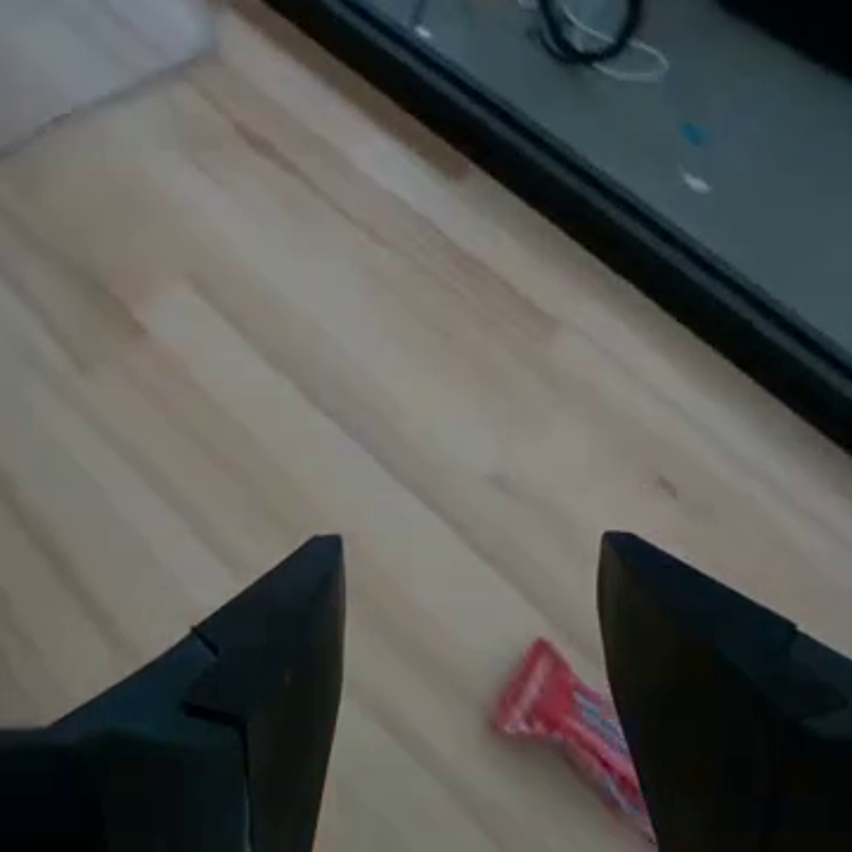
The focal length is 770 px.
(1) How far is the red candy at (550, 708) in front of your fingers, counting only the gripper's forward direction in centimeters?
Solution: Looks like 7.3 centimeters.
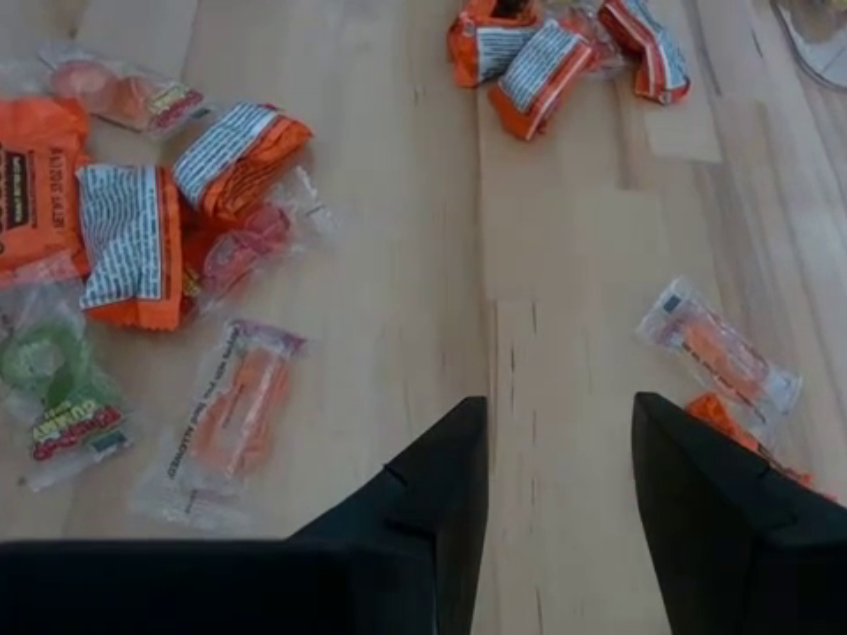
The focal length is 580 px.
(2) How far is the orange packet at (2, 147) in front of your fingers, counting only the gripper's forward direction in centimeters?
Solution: Looks like 12.4 centimeters.
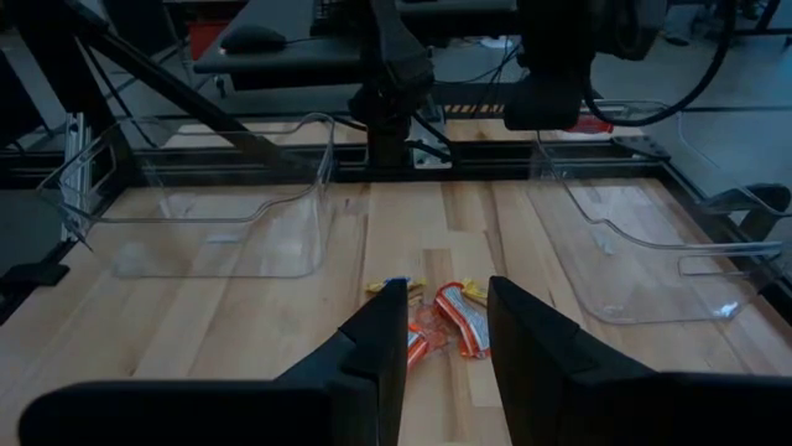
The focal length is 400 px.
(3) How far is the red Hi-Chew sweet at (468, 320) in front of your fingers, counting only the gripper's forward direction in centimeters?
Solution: Looks like 19.7 centimeters.
